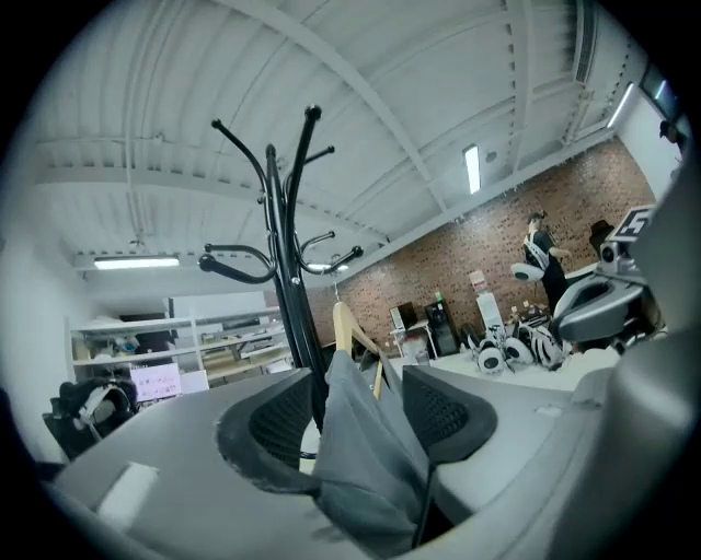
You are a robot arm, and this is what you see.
Q1. What distance separates the spot at pixel (198, 271) from the camera, in cm? Answer in a sentence.
A1. The distance from the camera to the spot at pixel (198, 271) is 217 cm.

Q2. am i right that the spot at pixel (389, 136) is further from camera than the spot at pixel (388, 323)
A2. No.

Q3. Quick one: depth of the spot at pixel (242, 263), in cm? Answer in a sentence.
A3. In camera coordinates, the spot at pixel (242, 263) has a depth of 261 cm.

Q4. How far off is the spot at pixel (434, 270) from whoever took this picture, in cm? Answer in a sentence.
A4. The spot at pixel (434, 270) sits 317 cm from the camera.

